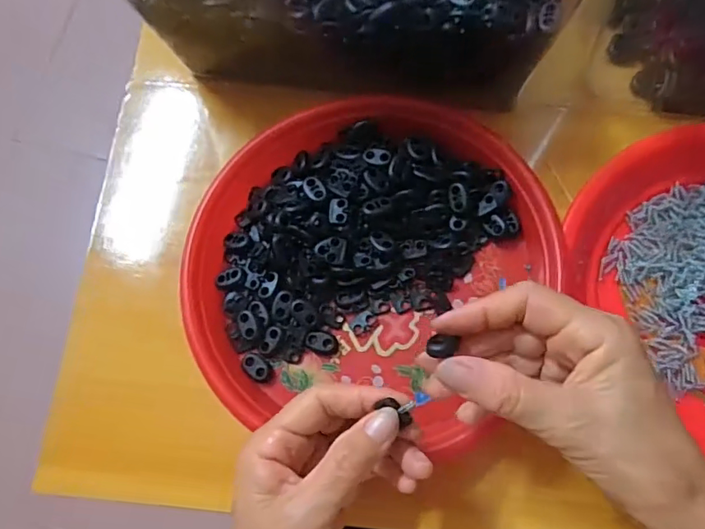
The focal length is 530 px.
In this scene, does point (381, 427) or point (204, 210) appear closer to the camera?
point (381, 427)

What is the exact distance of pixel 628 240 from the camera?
348 mm

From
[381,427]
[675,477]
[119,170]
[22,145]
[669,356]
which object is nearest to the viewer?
[675,477]

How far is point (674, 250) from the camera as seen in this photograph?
338 millimetres

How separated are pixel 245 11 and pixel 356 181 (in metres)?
0.165

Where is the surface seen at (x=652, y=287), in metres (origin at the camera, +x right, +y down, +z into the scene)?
(0.197, 0.016, 0.333)

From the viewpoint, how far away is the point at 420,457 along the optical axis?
24.6 cm

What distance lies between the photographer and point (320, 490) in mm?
225

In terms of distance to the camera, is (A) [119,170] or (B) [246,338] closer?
(B) [246,338]

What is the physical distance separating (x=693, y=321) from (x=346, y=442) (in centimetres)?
24.4

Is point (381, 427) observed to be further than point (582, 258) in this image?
No

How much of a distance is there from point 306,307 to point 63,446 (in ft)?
0.634

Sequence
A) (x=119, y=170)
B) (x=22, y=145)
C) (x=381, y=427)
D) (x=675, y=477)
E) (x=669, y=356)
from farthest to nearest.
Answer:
1. (x=22, y=145)
2. (x=119, y=170)
3. (x=669, y=356)
4. (x=381, y=427)
5. (x=675, y=477)

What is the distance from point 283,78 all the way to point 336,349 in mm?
233

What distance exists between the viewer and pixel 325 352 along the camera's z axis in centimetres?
34.2

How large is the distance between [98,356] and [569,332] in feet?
1.073

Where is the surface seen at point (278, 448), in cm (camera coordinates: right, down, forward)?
(-3.5, 8.7, 24.6)

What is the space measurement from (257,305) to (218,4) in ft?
0.717

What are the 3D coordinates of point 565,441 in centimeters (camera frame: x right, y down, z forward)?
(8.8, 7.4, 20.9)

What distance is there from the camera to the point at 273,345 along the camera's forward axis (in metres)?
0.344

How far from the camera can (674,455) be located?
200mm

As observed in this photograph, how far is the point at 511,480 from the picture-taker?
1.021ft

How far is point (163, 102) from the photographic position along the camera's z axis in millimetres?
460
